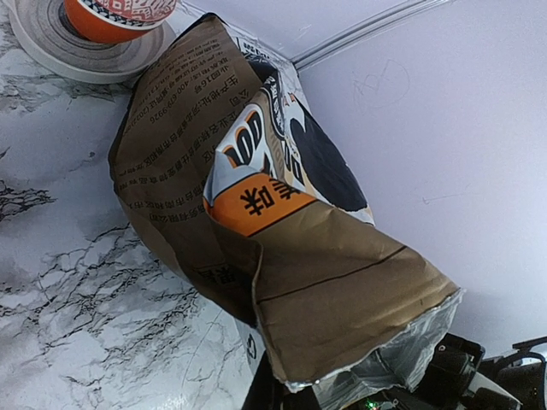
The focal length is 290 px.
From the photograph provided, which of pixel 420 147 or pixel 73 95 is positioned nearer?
pixel 73 95

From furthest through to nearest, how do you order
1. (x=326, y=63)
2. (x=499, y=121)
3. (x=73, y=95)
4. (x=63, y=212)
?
1. (x=326, y=63)
2. (x=499, y=121)
3. (x=73, y=95)
4. (x=63, y=212)

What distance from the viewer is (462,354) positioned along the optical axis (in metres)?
0.191

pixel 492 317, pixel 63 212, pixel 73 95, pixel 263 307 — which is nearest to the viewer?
pixel 263 307

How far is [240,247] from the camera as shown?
0.097 metres

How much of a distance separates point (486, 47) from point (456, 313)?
638mm

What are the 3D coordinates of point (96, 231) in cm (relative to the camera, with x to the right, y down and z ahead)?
(-14.8, 1.6, 20.2)

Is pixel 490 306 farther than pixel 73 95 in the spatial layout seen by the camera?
Yes

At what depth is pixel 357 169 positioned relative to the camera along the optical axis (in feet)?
2.235

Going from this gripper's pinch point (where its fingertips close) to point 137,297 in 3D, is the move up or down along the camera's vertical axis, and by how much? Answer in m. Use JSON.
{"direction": "down", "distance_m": 0.020}

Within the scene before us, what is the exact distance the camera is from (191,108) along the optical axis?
0.154 meters

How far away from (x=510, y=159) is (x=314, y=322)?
0.663 metres

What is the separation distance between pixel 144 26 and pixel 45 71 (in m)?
0.103

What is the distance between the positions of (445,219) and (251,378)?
53.3 cm

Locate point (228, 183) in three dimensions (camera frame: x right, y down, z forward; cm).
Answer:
(-1.8, -1.0, 10.1)

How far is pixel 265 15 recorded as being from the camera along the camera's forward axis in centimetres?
50.4

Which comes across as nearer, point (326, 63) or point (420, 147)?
point (420, 147)

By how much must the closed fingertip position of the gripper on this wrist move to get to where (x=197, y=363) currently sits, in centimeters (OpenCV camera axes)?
(-7.9, 9.1, 14.7)

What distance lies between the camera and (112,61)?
236 millimetres

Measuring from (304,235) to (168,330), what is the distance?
0.201 metres

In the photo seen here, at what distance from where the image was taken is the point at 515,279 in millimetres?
496

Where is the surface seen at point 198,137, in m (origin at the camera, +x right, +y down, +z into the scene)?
(-0.044, -0.040, 0.150)

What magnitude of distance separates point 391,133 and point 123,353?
65.8cm

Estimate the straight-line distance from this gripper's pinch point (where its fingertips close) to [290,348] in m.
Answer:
0.026

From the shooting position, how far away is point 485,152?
51.9cm

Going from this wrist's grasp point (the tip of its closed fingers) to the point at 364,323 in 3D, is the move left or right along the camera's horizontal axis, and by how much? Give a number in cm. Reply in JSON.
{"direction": "right", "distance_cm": 2.2}

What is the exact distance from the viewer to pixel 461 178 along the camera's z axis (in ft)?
1.817
